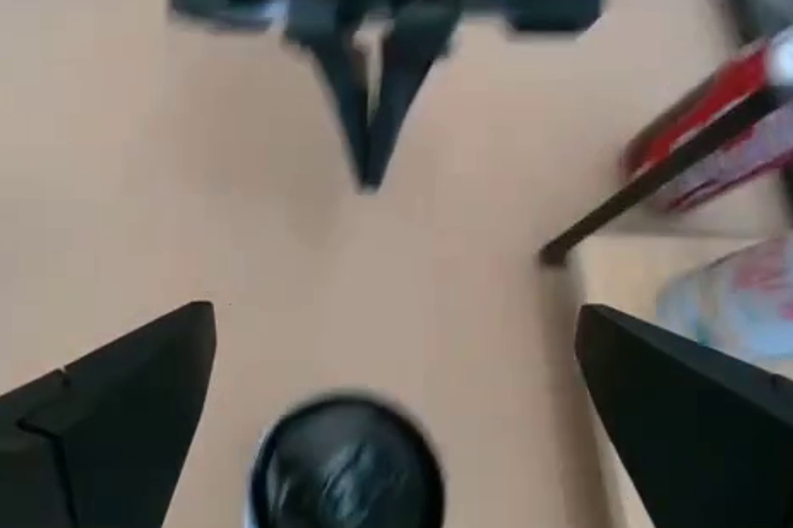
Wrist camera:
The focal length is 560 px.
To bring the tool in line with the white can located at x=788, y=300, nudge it right.
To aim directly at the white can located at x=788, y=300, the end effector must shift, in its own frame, down.
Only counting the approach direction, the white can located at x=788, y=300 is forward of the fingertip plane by 4.2 in.
